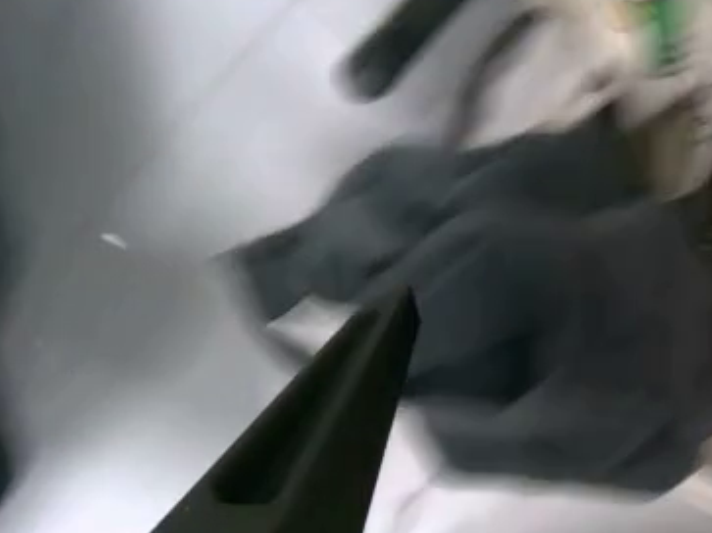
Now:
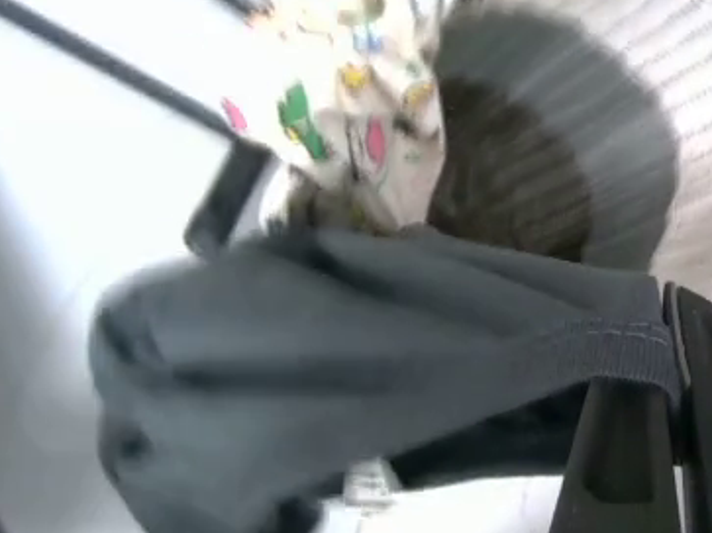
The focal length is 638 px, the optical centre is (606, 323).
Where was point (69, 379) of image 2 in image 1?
[163, 212]
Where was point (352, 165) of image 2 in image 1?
[699, 88]
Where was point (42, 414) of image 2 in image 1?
[125, 241]
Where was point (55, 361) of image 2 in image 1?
[155, 181]
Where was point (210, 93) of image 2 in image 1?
out of view
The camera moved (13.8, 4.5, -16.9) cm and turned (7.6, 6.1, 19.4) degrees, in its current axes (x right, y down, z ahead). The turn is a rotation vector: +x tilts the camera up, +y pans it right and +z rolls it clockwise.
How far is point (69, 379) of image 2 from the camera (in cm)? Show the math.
In image 1: (163, 212)
Lens distortion: too large to triangulate
Depth ~ 62.7 cm
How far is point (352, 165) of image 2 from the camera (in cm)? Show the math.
In image 1: (699, 88)
Lens distortion: small
Without the rotation = (699, 88) rotated by (-7.6, -6.1, -19.4) degrees = (564, 174)
Disparity in x = 564 - 352 = 212 px
Pixels from centre = 564 - 606 = -42 px
Depth = (focal length * move right - pixels from centre * move ahead) / disparity = (638 * 13.8 - (-42) * (-16.9)) / 212 = (8804.4 - 709.8) / 212 = 8094.6 / 212 = 38.2 cm
